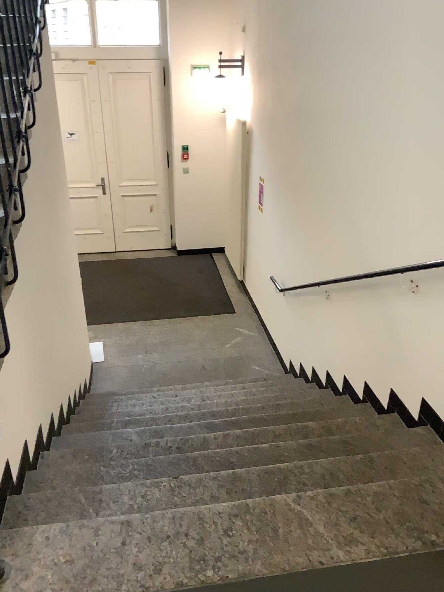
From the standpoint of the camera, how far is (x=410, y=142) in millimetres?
2681

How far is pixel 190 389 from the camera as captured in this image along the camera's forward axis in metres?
4.42

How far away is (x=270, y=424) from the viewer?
305 centimetres

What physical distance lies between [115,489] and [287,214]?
11.2ft

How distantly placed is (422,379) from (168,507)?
1.53m

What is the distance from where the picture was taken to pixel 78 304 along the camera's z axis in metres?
3.97

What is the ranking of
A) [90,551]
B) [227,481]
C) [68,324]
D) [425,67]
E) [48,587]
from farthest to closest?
1. [68,324]
2. [425,67]
3. [227,481]
4. [90,551]
5. [48,587]

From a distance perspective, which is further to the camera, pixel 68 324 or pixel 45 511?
pixel 68 324

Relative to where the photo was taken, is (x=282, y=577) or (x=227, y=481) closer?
(x=282, y=577)

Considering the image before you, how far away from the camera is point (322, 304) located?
4188mm

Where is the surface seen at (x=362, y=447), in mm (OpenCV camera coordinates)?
(645, 692, 2436)

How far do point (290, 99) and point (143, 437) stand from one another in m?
3.22

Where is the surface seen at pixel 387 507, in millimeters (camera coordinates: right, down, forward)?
(565, 719, 1811)

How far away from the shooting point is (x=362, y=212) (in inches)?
130

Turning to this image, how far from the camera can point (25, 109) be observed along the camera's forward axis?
2304 mm

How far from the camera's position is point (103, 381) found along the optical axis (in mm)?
4786

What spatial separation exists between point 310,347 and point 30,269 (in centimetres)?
265

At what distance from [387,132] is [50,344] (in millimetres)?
2177

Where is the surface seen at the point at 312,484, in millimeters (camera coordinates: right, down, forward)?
(338, 701, 1976)

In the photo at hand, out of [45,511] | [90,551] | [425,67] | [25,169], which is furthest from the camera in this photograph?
[425,67]

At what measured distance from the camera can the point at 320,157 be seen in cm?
401

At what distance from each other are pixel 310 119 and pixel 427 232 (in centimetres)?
195
